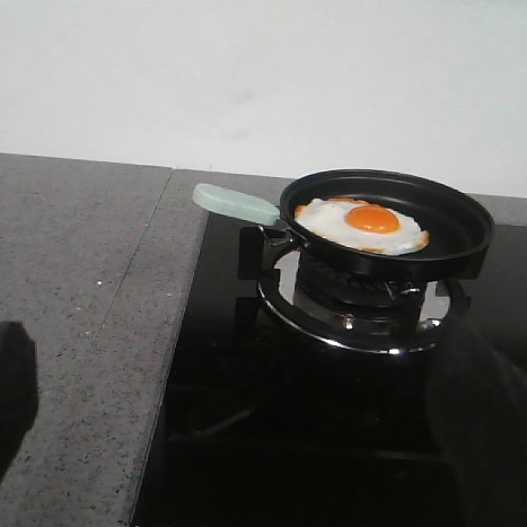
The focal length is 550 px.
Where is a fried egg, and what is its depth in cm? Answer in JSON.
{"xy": [362, 224], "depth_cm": 44.6}
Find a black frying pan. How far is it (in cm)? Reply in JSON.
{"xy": [455, 230], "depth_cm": 46.4}
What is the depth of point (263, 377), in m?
0.384
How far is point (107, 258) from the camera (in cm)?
51.5
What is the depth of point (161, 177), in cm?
69.8
